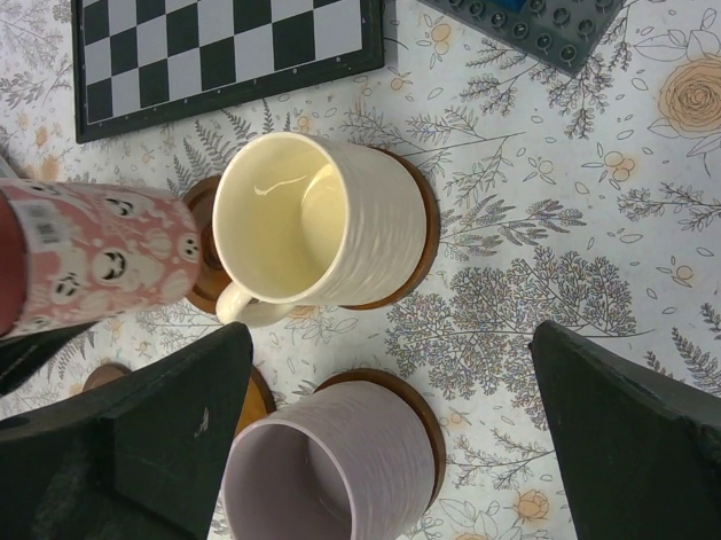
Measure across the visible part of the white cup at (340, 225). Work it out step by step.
Real span ≈ 12.2 cm
Endpoints: (214, 232), (427, 221)
Span in the image = √((427 - 214)² + (232 - 221)²) = 213 px
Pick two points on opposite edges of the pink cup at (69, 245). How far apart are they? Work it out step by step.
Real span ≈ 8.0 cm
Endpoints: (69, 184), (69, 326)
Span in the image = 326 - 184 = 142 px
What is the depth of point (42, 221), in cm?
24.9
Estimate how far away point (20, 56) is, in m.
0.525
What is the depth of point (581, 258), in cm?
28.2
